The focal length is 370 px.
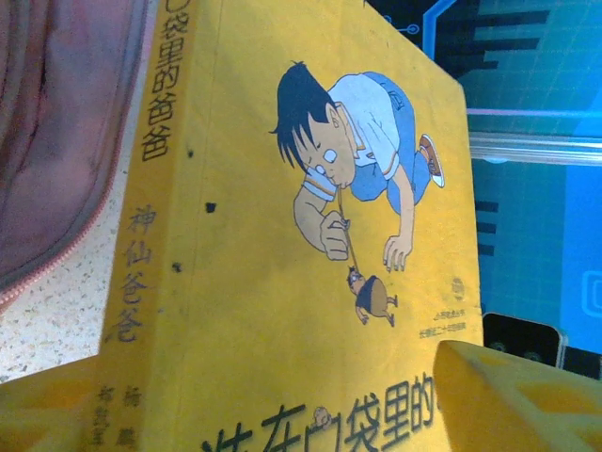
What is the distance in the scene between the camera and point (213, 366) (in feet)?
0.215

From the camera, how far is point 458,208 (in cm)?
16.1

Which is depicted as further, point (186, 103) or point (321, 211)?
point (321, 211)

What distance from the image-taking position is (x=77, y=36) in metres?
0.150

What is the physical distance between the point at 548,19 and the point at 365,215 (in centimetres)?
55.3

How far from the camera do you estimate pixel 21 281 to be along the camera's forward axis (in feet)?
0.396

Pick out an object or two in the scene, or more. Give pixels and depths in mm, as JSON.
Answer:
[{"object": "book", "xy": [263, 282], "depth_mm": 77}, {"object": "bag", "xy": [56, 140], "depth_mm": 144}]

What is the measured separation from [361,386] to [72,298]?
0.192m

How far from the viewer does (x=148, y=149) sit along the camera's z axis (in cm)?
6.8

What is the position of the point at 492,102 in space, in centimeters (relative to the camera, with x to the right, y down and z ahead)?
(33.6, -21.6, 63.7)

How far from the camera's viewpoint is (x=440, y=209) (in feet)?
0.486

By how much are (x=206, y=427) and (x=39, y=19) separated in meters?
0.170

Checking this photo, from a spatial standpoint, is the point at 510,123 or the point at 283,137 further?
the point at 510,123

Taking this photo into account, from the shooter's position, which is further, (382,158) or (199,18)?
(382,158)

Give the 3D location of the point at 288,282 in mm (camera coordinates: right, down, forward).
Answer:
(-3, 13, 83)

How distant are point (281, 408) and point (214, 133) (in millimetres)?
58

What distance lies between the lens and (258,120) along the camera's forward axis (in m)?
0.083

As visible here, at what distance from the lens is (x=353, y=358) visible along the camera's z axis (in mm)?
96
